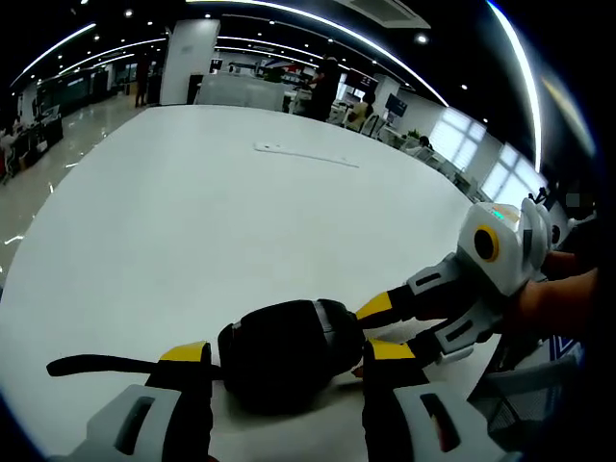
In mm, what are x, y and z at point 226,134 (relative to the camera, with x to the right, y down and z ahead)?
(-185, -288, 457)

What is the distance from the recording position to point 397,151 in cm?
116.8

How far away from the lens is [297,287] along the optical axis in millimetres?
204

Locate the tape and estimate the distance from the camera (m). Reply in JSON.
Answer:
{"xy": [279, 373], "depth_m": 0.072}

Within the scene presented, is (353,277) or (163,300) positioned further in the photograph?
(353,277)

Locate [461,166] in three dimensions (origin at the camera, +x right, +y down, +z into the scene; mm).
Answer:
(4226, -2016, 3693)

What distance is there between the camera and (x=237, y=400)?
11.4 centimetres

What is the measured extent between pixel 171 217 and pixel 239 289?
0.427 ft

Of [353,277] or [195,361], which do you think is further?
[353,277]

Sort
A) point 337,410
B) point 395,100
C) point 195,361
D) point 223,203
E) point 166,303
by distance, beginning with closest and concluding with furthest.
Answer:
point 195,361 < point 337,410 < point 166,303 < point 223,203 < point 395,100

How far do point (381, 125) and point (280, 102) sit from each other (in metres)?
2.940

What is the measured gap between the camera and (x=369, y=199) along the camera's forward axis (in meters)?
0.404

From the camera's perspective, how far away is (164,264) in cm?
17.2

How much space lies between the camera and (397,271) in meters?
0.268

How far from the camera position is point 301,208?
11.97 inches

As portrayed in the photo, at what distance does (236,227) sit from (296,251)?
78mm

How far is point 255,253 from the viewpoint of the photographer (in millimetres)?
219

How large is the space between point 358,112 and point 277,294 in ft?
11.836
